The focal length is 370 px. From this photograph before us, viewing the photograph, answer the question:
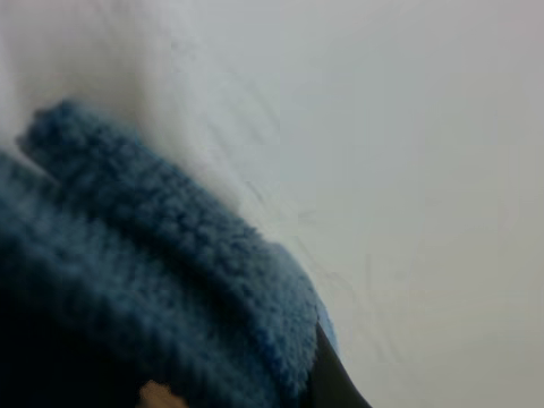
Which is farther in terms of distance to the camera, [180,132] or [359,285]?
[359,285]

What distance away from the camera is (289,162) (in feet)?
0.79

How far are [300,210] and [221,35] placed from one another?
0.12 metres

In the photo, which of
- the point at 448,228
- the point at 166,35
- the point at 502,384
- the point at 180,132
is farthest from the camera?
the point at 502,384

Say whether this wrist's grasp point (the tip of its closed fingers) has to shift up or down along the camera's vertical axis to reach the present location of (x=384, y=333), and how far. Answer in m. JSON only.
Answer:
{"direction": "down", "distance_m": 0.084}

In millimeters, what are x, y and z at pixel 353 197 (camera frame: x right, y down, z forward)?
(56, -4, 253)

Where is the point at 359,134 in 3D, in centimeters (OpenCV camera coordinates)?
(5.5, -4.3, 22.8)

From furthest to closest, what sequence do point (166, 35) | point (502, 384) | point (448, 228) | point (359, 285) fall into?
1. point (502, 384)
2. point (359, 285)
3. point (448, 228)
4. point (166, 35)

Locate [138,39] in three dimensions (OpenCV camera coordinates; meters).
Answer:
(-0.073, -0.091, 0.204)

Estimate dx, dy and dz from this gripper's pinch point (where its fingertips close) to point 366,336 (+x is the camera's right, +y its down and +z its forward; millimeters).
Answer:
(85, 87, 239)

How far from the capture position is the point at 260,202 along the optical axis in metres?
0.26

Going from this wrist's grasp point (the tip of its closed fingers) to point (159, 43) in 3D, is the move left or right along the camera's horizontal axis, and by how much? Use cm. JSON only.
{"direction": "left", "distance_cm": 6.4}

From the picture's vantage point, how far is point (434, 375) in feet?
1.18

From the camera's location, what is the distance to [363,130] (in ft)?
0.74

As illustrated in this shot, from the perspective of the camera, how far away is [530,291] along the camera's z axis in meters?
0.29

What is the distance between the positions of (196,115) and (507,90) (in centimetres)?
18.8

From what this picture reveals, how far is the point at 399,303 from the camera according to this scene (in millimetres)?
309

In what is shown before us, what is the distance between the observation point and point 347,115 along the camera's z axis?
222 millimetres

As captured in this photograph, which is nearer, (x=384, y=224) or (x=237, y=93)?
(x=237, y=93)

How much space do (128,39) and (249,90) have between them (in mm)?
72

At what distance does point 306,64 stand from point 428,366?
0.31 metres

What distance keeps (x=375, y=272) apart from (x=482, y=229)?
0.08 m

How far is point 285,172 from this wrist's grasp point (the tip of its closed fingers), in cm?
15.9

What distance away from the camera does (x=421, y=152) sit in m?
0.23

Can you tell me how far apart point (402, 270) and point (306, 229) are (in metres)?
0.09

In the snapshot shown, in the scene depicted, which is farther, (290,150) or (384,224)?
(384,224)

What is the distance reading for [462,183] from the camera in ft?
0.80
